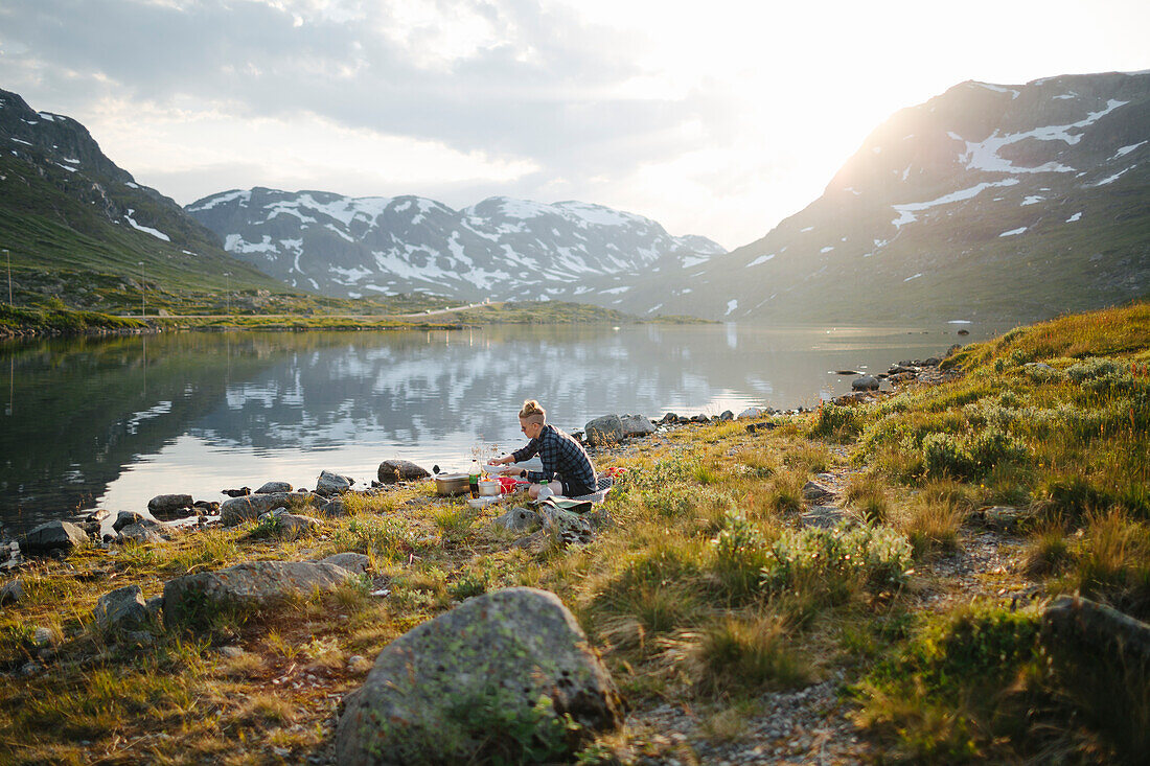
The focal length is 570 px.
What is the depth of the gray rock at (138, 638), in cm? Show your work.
Edge pixels: (123, 640), (155, 638)
True span ≈ 34.4 cm
Apparent span = sqrt((155 - 123)^2 + (640 - 638)^2) = 32 px
Depth = focal length * true span / apparent span = 570 * 34.4 / 32 = 612.8 cm
